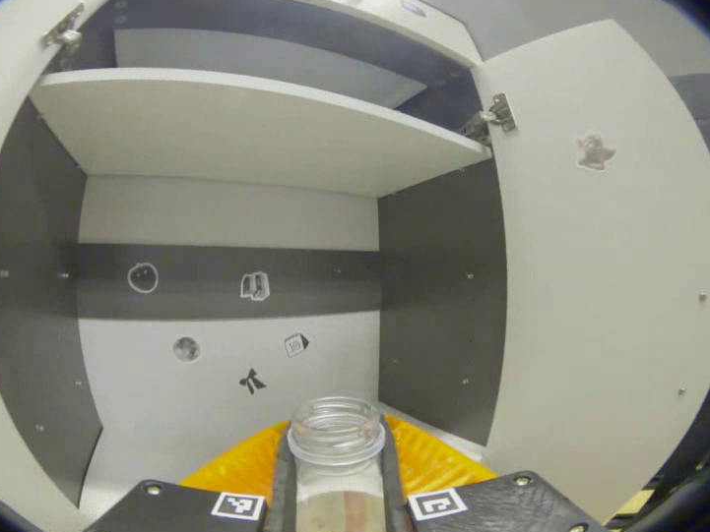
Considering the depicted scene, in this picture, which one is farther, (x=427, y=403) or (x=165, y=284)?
(x=427, y=403)

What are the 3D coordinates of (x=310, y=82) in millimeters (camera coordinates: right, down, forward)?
(-63, -326, 410)

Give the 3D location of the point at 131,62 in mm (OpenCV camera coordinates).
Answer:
(-307, -329, 265)

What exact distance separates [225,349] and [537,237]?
0.445 metres

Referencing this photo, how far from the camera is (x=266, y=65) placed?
352 mm

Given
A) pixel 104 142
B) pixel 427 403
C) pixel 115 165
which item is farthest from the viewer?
pixel 427 403

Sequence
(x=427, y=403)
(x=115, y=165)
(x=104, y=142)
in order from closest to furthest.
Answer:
(x=104, y=142) → (x=115, y=165) → (x=427, y=403)

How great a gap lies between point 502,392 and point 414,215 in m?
0.329

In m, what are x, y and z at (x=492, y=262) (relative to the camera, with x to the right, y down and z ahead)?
(0.171, -0.005, 0.364)

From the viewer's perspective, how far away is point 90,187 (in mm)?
321

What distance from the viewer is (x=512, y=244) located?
33.5cm

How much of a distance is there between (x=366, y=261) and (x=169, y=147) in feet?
1.249

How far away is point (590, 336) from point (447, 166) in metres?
0.310

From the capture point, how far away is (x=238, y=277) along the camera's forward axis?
17.37 inches

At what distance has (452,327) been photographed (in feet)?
1.389

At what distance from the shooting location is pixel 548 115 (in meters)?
0.270

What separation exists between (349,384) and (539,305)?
36.6 centimetres

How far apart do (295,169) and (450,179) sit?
0.224 m

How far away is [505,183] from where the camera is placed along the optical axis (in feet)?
1.109

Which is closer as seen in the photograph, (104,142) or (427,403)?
(104,142)

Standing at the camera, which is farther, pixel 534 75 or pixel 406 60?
pixel 406 60

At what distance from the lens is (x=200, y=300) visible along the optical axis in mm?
409

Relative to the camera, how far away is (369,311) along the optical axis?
0.557m
